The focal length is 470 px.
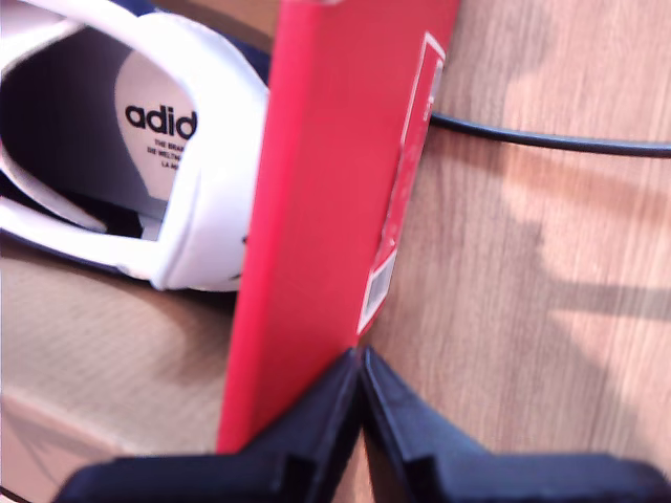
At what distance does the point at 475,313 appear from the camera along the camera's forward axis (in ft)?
0.601

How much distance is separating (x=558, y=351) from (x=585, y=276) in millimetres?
30

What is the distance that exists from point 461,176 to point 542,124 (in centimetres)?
3.2

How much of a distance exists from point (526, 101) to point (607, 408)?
114 mm

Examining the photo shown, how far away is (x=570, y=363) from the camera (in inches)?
6.87

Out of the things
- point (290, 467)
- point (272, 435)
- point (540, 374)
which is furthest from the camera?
point (540, 374)

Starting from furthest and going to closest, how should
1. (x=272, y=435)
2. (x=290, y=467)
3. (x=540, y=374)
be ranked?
(x=540, y=374)
(x=272, y=435)
(x=290, y=467)

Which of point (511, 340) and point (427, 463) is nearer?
point (427, 463)

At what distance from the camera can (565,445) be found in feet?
0.592

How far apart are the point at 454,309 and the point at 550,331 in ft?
0.115

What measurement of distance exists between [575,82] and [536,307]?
3.10 inches

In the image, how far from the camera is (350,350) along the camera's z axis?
5.01 inches

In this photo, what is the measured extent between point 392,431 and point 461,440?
12 mm

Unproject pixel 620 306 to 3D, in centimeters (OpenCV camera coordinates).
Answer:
(9.5, 1.6, 16.6)

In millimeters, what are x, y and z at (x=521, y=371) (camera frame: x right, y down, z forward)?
(66, 42, 181)

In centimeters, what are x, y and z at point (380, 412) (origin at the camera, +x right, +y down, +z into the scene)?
(0.7, 3.0, 9.5)

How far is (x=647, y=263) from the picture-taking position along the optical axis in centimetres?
16.1

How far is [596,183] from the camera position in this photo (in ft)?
0.530

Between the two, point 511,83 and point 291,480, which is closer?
point 291,480

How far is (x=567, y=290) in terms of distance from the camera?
0.171 m

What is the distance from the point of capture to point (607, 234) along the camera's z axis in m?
0.163

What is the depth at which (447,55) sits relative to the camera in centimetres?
17.1
